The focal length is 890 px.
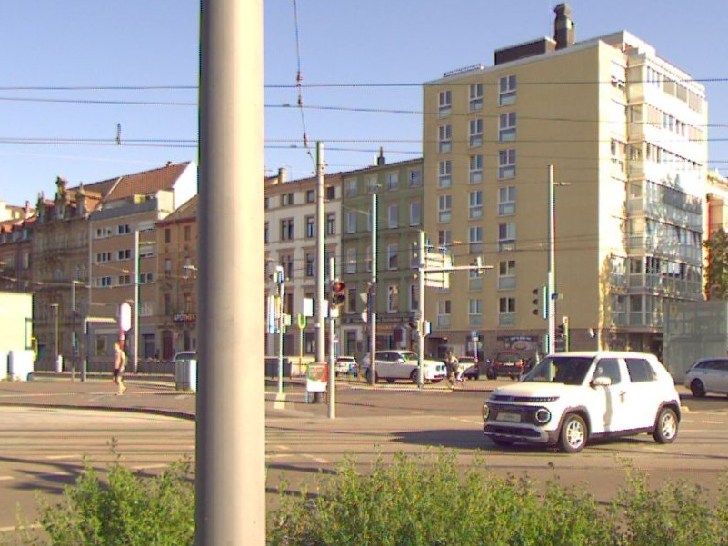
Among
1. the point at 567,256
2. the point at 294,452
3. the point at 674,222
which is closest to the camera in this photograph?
the point at 294,452

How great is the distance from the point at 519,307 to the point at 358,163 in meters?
20.1

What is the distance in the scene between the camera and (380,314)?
2981 inches

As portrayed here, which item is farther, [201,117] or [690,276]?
[690,276]

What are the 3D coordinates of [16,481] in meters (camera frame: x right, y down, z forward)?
(-3.88, 2.25, 9.89)

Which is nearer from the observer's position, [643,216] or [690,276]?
[643,216]

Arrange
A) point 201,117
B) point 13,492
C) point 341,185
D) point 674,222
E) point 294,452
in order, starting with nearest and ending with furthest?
1. point 201,117
2. point 13,492
3. point 294,452
4. point 674,222
5. point 341,185

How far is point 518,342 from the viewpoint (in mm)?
66865

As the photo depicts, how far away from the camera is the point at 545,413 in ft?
46.2

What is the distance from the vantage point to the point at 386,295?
76.5 meters

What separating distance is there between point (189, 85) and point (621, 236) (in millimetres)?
66130

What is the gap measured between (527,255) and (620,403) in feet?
173

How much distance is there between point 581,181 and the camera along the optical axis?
6425 cm

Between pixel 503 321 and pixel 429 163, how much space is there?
46.7 feet

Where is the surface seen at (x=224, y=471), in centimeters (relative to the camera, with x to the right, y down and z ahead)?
(-169, 233, 1077)

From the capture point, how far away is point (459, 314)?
231ft

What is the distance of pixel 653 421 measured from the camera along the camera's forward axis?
15696 mm

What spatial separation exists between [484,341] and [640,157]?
17.3 metres

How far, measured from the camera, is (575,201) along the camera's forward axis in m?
64.4

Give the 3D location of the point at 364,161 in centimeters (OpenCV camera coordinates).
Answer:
(-4, -912, 7750)

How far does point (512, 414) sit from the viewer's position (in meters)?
14.4

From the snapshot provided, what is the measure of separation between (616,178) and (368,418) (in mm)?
52172

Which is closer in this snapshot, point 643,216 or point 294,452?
point 294,452
